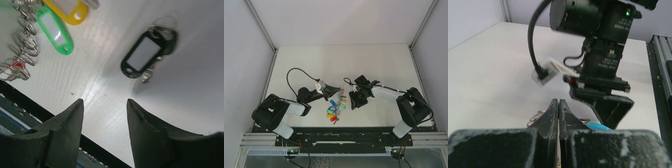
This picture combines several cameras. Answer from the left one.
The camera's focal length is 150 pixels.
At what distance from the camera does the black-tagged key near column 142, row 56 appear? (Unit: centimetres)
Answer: 12.6 cm
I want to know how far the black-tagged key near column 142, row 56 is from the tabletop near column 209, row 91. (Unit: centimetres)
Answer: 6.1 cm
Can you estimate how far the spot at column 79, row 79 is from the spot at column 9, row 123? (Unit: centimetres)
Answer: 24.7 cm
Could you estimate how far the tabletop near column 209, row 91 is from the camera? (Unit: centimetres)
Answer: 12.5 cm
